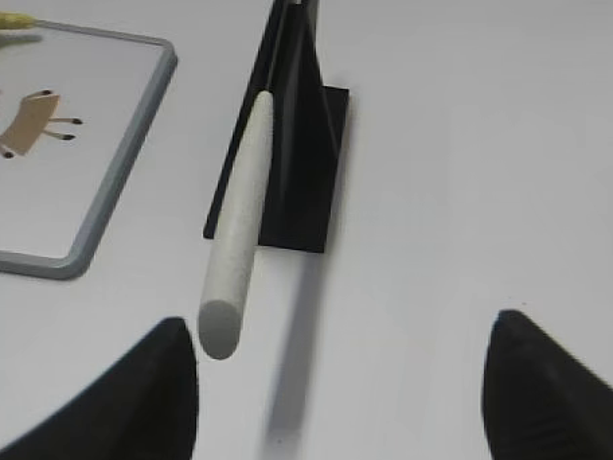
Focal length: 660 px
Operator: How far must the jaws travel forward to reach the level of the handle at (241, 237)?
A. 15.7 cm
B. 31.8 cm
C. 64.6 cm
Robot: A. 15.7 cm
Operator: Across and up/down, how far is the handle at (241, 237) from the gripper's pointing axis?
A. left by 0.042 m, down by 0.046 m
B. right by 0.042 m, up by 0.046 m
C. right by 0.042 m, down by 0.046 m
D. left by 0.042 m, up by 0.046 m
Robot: A. left by 0.042 m, down by 0.046 m
